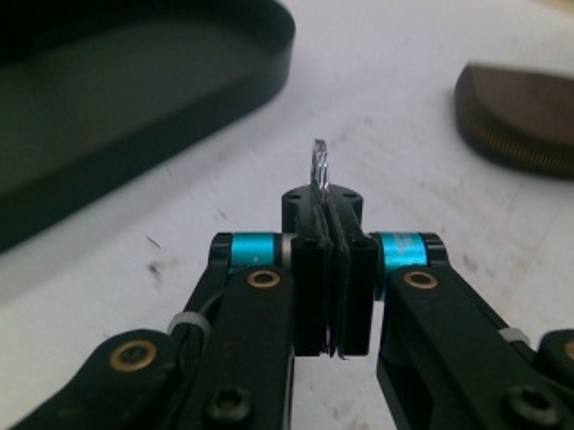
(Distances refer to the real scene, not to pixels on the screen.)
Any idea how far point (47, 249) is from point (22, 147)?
7.2 centimetres

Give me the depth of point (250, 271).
7.7 centimetres

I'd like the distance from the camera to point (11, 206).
15.3 centimetres

